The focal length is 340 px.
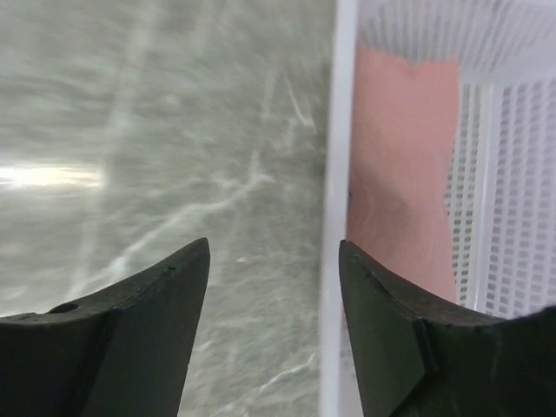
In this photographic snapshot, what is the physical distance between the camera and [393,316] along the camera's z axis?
72mm

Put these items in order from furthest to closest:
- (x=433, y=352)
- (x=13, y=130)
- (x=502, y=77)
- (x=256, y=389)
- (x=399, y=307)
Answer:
(x=502, y=77) > (x=256, y=389) > (x=13, y=130) > (x=399, y=307) > (x=433, y=352)

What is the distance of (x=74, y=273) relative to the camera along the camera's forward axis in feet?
0.89

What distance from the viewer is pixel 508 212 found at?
0.36 m

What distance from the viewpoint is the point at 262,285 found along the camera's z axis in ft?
1.04

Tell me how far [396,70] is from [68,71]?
258 mm

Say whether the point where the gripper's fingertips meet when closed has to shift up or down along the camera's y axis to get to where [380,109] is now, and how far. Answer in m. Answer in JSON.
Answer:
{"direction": "up", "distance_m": 0.096}

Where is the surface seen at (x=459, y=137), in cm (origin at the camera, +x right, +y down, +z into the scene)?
(18.5, -7.3, 35.9)

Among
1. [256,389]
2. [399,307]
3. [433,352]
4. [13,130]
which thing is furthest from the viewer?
[256,389]

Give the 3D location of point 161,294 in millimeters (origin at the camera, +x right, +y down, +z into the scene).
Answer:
(-33, 24, 92)

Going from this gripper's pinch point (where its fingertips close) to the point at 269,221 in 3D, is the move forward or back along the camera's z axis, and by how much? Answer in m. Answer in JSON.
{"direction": "forward", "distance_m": 0.165}

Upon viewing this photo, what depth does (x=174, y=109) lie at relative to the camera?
28.3 cm

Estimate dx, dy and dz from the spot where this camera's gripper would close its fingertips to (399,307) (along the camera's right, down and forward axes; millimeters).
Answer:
(31, 4, -73)

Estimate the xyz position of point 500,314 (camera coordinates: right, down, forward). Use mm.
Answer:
(232, 116, 364)

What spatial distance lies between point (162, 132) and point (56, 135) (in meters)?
0.08

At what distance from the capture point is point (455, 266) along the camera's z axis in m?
0.38

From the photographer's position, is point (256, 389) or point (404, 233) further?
point (256, 389)

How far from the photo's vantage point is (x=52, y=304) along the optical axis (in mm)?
269

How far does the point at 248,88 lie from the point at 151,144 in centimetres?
9.6

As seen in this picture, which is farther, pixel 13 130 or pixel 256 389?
pixel 256 389

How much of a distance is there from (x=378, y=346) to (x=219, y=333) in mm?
254

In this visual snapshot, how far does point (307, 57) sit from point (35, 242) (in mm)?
275

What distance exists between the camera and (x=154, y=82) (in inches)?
10.90

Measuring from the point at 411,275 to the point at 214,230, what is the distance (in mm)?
177

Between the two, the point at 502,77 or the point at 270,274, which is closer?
the point at 270,274

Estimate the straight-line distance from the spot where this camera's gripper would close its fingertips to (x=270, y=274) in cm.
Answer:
17.6

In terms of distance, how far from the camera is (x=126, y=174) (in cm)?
27.7
